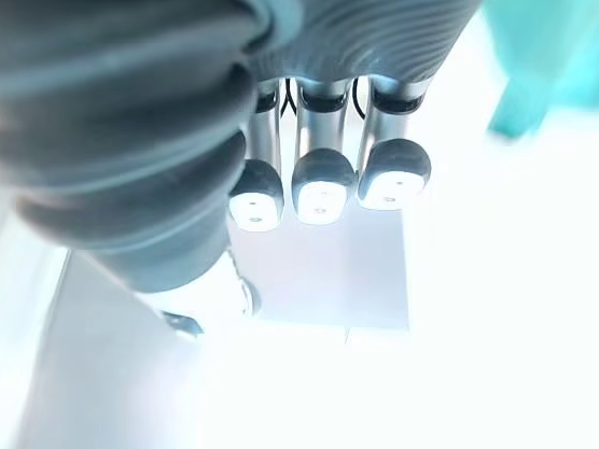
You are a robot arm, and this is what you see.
**quick check: the green cloth at pixel (572, 39) or pixel (120, 244) closer to cam? Reply in plain English.**
Pixel (120, 244).

**Which one's further back, pixel (127, 64) or pixel (386, 192)? Reply in plain English.**
Pixel (386, 192) is farther.

**Depth-wise, which is further back, pixel (206, 229) or pixel (38, 153)? Reply in plain English.**
Pixel (206, 229) is more distant.

**what is distance of pixel (58, 227) to the camera
Roughly is fine. Reply in plain English.**
Roughly 8 centimetres.

